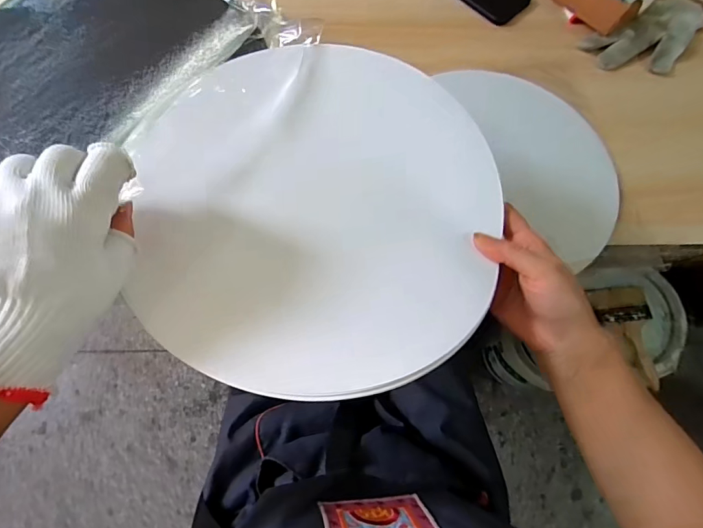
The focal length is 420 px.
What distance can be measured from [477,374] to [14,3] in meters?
1.236

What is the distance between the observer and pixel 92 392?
1.120 m

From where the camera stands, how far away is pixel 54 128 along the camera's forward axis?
377 mm

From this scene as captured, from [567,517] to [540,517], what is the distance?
6.6 centimetres

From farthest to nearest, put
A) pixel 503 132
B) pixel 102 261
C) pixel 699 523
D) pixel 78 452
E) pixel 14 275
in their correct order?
1. pixel 78 452
2. pixel 503 132
3. pixel 699 523
4. pixel 102 261
5. pixel 14 275

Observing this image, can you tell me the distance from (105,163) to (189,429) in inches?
41.65

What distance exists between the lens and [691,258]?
0.543 m

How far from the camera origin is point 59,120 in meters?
0.381

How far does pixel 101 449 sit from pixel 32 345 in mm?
1089

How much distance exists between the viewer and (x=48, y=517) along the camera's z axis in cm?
101.5

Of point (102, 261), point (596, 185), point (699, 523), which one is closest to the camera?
point (102, 261)

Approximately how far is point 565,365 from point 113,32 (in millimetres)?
518

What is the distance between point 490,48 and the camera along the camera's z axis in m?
0.626

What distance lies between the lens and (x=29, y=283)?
20.9 centimetres

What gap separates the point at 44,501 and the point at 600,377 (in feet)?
4.287

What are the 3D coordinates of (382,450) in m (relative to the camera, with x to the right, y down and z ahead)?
(0.035, 0.213, 0.477)

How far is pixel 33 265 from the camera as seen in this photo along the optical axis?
21.0cm

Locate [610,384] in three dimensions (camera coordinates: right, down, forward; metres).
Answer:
(0.201, 0.094, 0.335)

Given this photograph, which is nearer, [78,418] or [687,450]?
[687,450]

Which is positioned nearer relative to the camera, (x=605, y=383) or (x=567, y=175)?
(x=605, y=383)

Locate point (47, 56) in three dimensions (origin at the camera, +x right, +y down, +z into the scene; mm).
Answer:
(-296, -201, 406)

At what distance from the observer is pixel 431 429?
0.532 metres

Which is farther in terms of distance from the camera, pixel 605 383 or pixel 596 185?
pixel 596 185
